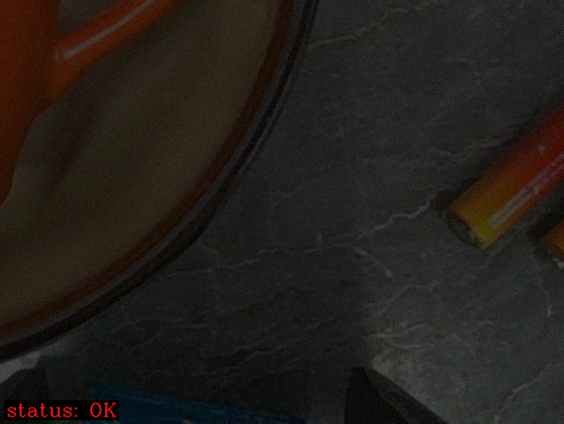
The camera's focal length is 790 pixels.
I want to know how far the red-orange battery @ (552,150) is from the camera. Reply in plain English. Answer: It's about 14.7 centimeters away.
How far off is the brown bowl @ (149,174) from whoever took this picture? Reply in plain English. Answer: Roughly 10.4 centimeters.
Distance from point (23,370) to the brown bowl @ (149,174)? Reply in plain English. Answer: 6.3 centimeters
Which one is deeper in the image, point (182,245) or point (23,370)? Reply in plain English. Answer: point (23,370)
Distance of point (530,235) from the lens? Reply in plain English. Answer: Somewhere near 15.7 centimeters.
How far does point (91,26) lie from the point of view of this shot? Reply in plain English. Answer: It's roughly 11.4 centimeters from the lens.
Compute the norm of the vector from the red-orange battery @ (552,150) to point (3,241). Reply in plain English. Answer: Around 9.7 centimeters, point to point.
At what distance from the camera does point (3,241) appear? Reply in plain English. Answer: Approximately 11.2 centimeters.
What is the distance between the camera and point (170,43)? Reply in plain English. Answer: The camera is 11.8 centimeters from point (170,43).
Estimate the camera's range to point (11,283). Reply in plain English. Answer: 9.9 centimeters.
